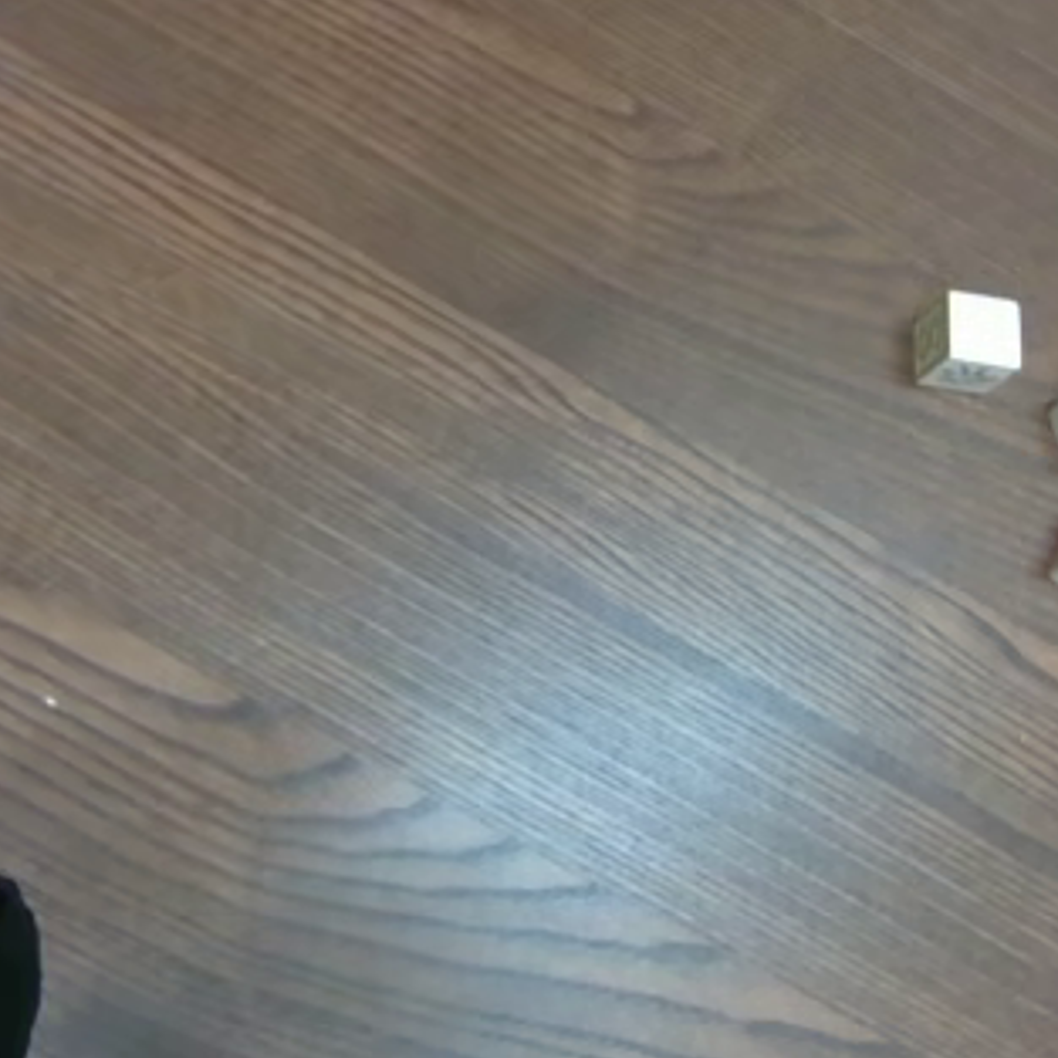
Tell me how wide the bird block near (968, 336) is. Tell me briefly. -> It measures about 3.9 centimetres.
